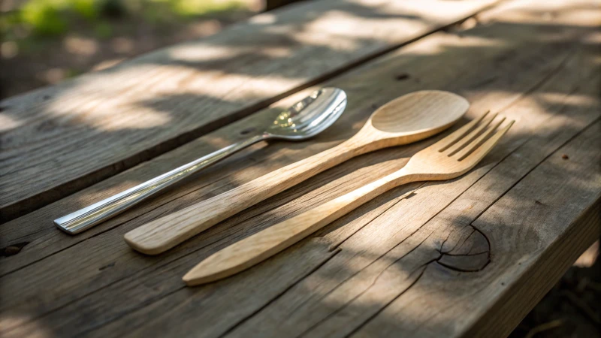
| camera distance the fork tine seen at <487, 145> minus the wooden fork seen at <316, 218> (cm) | 5.6 |
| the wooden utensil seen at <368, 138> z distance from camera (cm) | 41.2 |
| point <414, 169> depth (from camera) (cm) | 38.8 |
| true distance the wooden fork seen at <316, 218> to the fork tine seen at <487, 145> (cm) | 10.8 |
